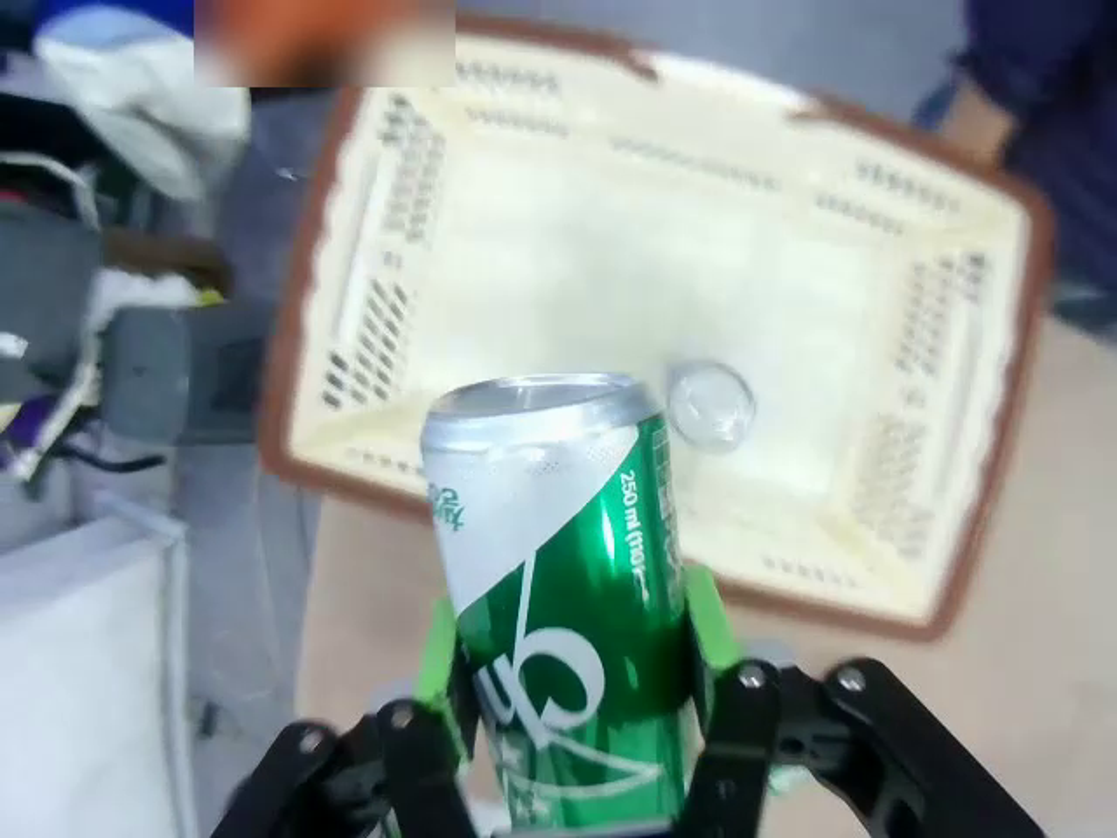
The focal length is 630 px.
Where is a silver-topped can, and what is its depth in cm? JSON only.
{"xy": [573, 603], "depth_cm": 11.5}
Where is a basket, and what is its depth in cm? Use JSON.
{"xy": [822, 297], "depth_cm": 46.4}
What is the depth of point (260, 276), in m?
1.282
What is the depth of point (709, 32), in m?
1.119
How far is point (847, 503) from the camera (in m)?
0.434
